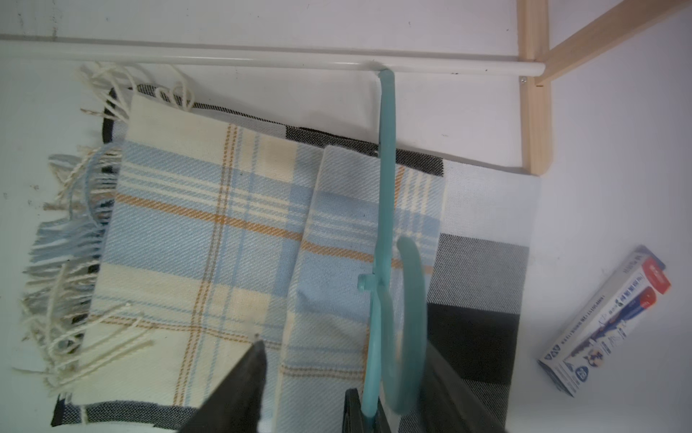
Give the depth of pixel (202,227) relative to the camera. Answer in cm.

approx. 21.8cm

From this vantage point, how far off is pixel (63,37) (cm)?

approx. 23.4cm

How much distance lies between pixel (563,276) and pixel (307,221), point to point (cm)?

approx. 31.7cm

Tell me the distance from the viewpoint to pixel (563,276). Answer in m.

approx. 0.295m

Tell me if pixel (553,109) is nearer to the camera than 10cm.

no

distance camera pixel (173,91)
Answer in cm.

approx. 24.1cm

